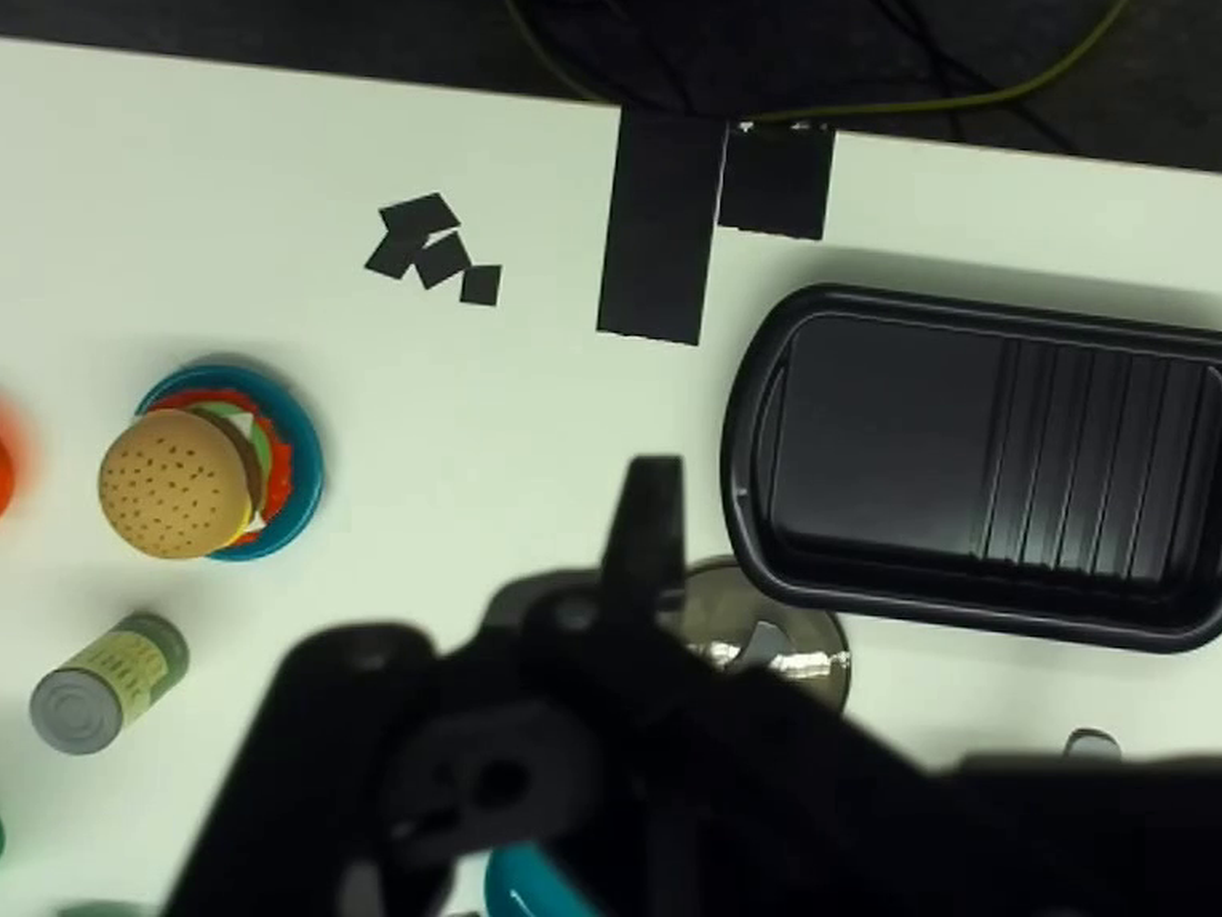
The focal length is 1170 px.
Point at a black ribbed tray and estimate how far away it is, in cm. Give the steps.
Position in the image: (1006, 466)
Endpoints: (984, 628), (1024, 309)
Size in the image = √((1024 − 984)² + (628 − 309)²) = 321 px
True size ≈ 15.0 cm
Distance = focal length × true size ÷ size in the image = 1170 × 15.0 ÷ 321 = 54.7 cm
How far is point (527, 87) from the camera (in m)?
1.343
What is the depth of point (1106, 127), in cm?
132.0
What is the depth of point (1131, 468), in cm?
55.4
